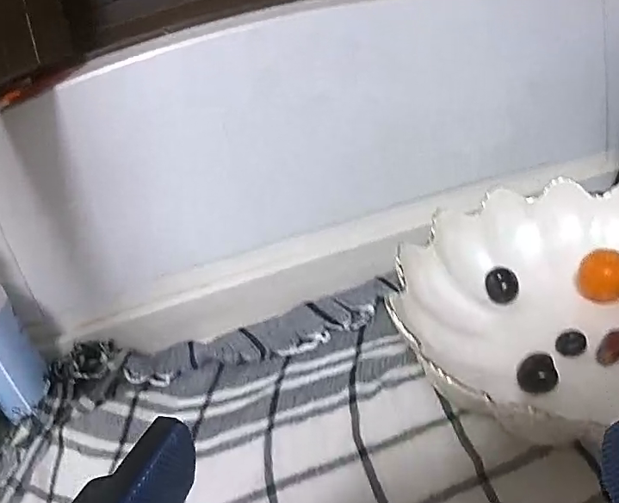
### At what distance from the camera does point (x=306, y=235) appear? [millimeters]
473

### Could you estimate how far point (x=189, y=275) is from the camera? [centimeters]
46.2

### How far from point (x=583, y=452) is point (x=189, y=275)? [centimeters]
34.4

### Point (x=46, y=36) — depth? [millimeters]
351

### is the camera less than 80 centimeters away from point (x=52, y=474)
Yes

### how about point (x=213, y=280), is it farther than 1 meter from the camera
No

